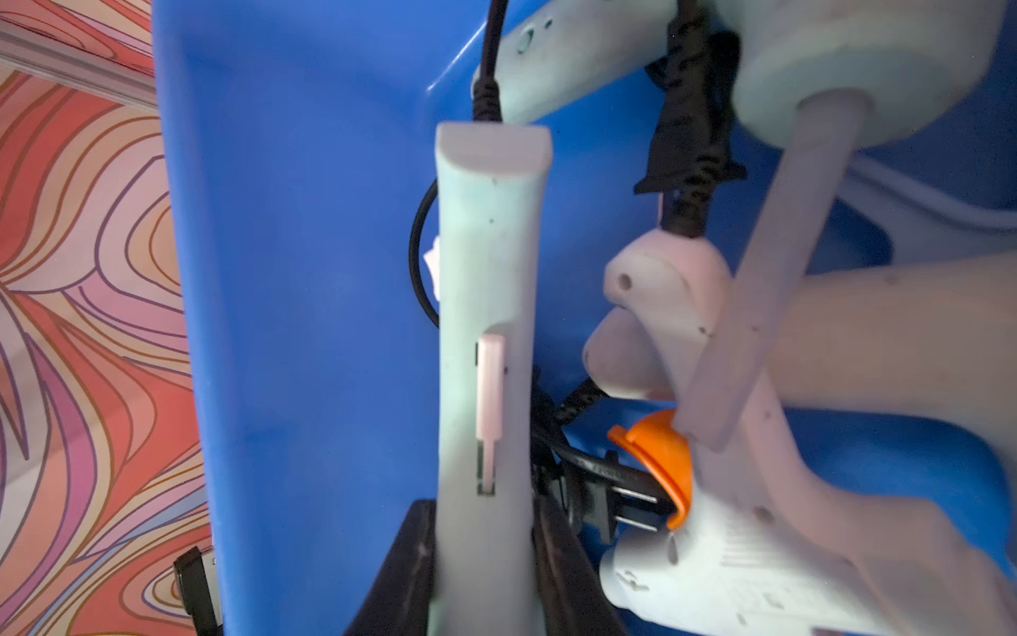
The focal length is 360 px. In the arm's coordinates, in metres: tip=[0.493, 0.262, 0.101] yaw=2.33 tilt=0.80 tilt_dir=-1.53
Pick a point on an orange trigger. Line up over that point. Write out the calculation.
Orange trigger: pixel (669, 450)
Spot straight below the gripper: (493, 520)
Offset right in the picture ≈ 0.034 m
Offset up in the picture ≈ 0.012 m
Picture right, in the arm's axes = (cos(yaw), sin(yaw)) = (cos(2.33), sin(2.33)) = (-0.688, 0.725)
Picture up, in the arm's axes = (-sin(yaw), cos(yaw)) = (-0.725, -0.688)
Move = offset right · picture right + offset up · picture up = 0.034 · (-0.688, 0.725) + 0.012 · (-0.725, -0.688) = (-0.032, 0.016) m
Goal = tip + move = (0.493, 0.262) + (-0.032, 0.016) = (0.461, 0.278) m
Distance to move = √((-0.032)² + 0.016²) = 0.036 m
Lined up before the move (within 0.02 m)? 0.036 ≥ 0.02, so no
